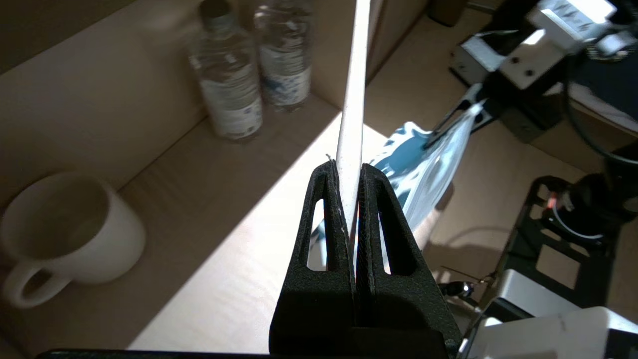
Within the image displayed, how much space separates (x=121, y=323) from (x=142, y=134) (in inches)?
8.52

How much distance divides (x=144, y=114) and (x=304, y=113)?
21.8cm

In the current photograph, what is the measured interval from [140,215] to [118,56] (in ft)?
0.610

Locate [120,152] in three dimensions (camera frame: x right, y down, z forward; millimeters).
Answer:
(-237, -36, 379)

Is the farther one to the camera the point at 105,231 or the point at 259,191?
the point at 259,191

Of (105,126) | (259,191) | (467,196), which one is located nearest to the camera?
(105,126)

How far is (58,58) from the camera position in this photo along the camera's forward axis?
273mm

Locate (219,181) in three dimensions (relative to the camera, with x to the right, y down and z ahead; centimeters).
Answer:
(-13.5, -0.2, 42.9)

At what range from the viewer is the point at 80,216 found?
344mm

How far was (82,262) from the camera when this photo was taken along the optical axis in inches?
11.61

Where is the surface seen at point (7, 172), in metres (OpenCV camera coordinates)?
(-0.280, -0.010, 0.284)

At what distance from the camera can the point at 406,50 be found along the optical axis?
1.628m

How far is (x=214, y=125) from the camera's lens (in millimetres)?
434

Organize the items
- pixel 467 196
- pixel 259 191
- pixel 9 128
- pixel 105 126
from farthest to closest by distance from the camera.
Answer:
pixel 467 196
pixel 259 191
pixel 105 126
pixel 9 128

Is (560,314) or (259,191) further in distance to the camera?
(259,191)

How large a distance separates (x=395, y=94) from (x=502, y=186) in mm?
621

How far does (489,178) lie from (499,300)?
1011mm

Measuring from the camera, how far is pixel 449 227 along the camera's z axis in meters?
1.251

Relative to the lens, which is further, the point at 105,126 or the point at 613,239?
the point at 613,239

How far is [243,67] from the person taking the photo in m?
0.355

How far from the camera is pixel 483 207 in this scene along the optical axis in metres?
1.299

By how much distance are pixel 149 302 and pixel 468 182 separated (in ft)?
4.220

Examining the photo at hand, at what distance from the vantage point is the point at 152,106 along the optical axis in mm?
383
